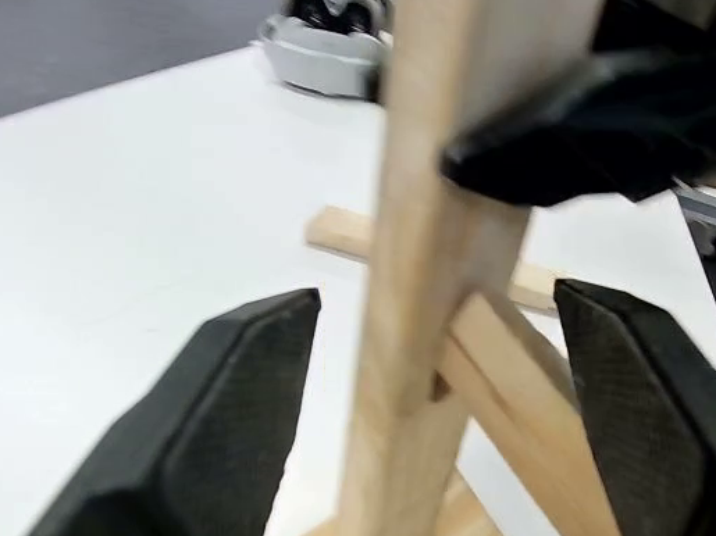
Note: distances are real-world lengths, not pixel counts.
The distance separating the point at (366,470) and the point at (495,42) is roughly 12 cm.
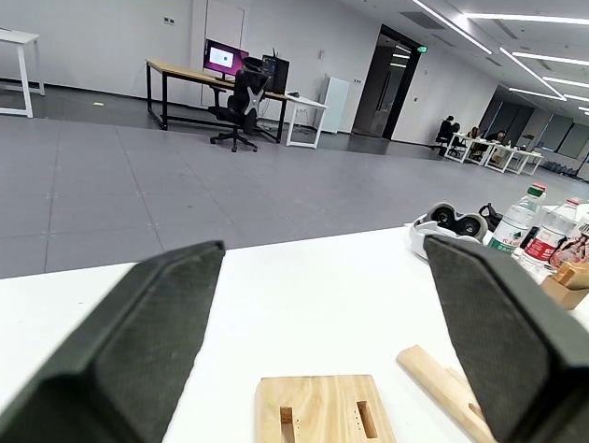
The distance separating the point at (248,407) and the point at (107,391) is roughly 28 cm.
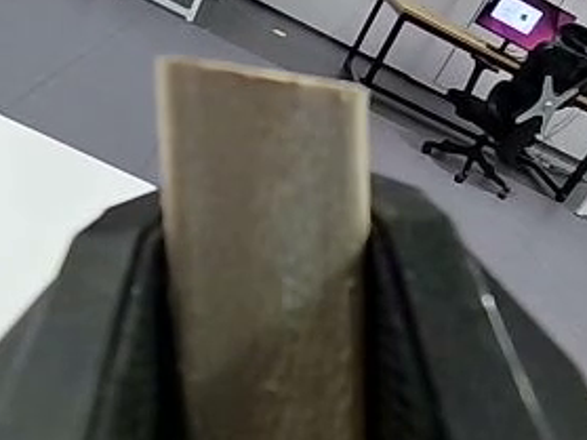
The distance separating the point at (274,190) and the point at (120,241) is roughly 2 cm.
